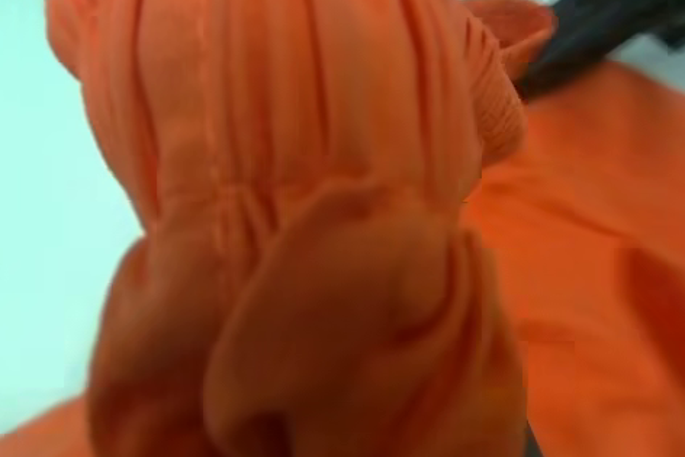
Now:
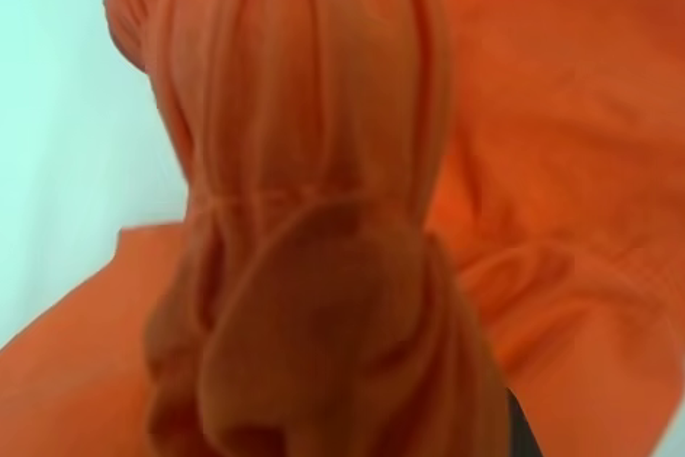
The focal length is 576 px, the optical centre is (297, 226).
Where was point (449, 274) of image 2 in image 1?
on the gripper
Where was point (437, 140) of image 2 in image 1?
on the gripper
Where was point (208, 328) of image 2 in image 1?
on the gripper
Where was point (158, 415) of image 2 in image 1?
on the gripper
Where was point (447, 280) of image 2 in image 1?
on the gripper
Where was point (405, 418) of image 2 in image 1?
on the gripper
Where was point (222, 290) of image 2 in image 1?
on the gripper
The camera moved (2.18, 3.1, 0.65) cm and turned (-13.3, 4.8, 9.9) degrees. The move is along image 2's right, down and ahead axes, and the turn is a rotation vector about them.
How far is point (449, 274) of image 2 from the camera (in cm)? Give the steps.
In image 1: it moves with the camera, so can't triangulate
Depth ~ 6.4 cm
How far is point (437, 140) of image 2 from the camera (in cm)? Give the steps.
In image 1: it moves with the camera, so can't triangulate
Depth ~ 7.2 cm
